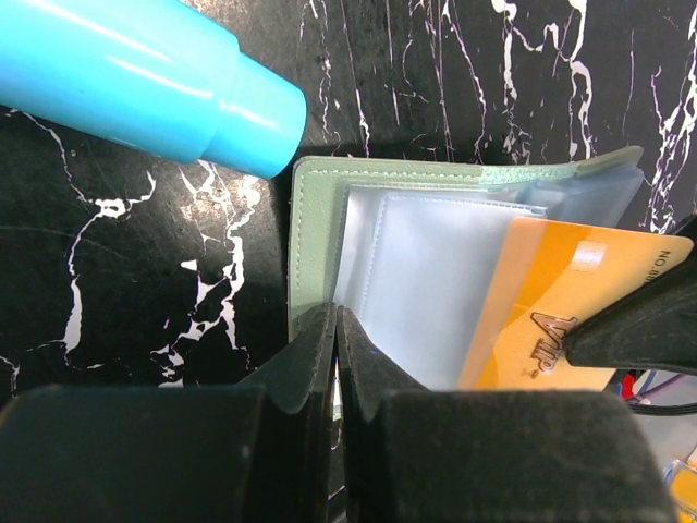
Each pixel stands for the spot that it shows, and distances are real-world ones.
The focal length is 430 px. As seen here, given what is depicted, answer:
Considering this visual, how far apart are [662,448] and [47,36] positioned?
0.677 meters

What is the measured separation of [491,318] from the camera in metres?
0.155

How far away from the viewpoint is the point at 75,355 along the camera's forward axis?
0.366ft

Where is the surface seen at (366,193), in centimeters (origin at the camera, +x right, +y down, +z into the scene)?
(0.8, -2.2, 13.3)

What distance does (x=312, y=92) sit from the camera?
0.128 m

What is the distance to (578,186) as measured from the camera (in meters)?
0.150

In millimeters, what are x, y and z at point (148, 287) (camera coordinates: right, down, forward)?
(-53, 6, 117)

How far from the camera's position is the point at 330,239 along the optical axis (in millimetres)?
138

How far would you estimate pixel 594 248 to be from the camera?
0.132 m

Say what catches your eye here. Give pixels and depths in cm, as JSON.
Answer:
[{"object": "card holder", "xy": [316, 217], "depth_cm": 13.3}, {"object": "blue cylinder", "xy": [142, 76], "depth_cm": 7.7}, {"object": "orange credit card", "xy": [557, 283], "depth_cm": 14.1}]

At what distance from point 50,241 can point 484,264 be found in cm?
12.8

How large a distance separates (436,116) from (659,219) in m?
0.244

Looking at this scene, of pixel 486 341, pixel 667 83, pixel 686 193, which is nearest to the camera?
pixel 486 341

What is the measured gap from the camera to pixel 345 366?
91 mm

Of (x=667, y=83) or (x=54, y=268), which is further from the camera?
(x=667, y=83)

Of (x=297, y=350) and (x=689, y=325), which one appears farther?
(x=689, y=325)

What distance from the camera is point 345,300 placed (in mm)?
149
